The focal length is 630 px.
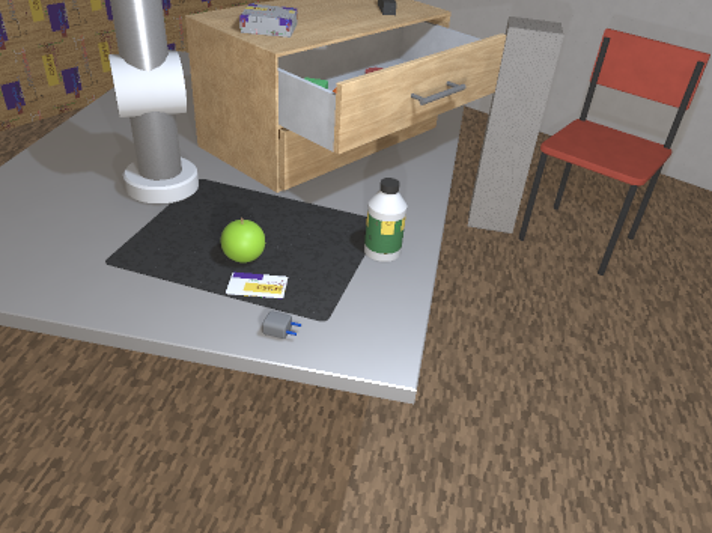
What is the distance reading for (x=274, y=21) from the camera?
110.3cm

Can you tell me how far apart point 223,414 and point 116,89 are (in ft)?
3.880

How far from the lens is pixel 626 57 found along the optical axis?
8.577 feet

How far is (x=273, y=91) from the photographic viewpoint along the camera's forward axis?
108.1 centimetres

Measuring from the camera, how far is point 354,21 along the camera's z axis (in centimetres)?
122.3

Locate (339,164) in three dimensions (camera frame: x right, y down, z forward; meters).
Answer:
(-0.033, -0.203, 1.271)

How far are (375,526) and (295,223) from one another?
37.74 inches

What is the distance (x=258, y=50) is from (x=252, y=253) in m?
0.351

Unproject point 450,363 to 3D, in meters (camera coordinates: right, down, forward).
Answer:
(0.331, 0.338, 2.178)

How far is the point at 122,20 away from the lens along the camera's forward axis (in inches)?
38.61

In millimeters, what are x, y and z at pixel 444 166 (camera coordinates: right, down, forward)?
(186, -210, 1327)

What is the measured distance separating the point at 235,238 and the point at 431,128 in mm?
666

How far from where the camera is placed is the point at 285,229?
3.578ft

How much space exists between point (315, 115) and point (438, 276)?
1.621 meters

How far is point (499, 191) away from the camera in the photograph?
278.3 cm

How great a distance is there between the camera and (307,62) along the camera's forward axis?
1248 mm

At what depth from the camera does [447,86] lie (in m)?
1.186

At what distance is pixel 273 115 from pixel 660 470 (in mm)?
1572
